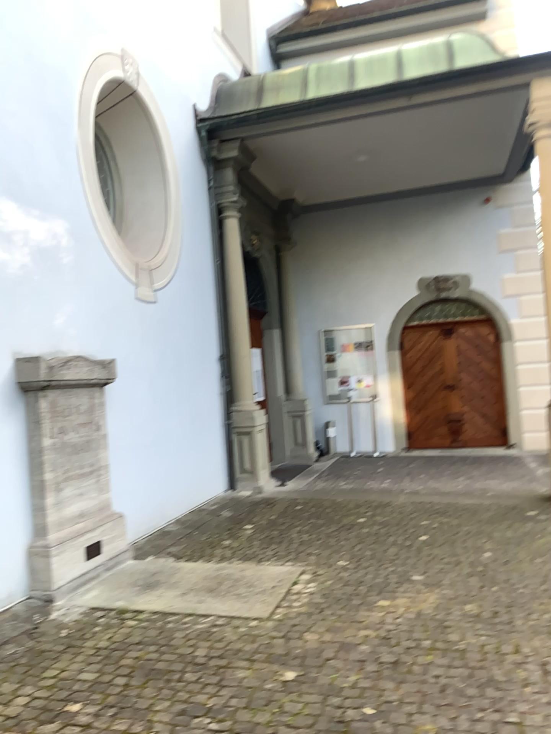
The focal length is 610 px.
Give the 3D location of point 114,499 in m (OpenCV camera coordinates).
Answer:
(-1.18, 1.04, 4.51)

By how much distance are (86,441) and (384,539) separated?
2.44 m

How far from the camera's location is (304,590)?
3861mm

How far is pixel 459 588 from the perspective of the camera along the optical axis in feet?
12.3

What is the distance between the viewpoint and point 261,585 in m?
4.02

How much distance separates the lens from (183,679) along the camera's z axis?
2807 millimetres

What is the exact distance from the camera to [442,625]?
127 inches

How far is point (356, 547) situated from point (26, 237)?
10.8 feet

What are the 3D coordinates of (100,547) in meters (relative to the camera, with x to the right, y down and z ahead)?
(-1.19, 1.30, 4.19)

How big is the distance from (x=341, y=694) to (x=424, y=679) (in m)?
0.39

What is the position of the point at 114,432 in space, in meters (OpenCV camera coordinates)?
(-1.22, 0.57, 4.66)

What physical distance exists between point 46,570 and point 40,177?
265cm

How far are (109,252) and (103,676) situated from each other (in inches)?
123

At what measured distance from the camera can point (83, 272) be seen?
15.2 ft

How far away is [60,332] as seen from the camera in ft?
14.1

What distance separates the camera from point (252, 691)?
8.62 feet

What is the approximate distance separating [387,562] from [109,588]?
193cm

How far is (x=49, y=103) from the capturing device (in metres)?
4.23
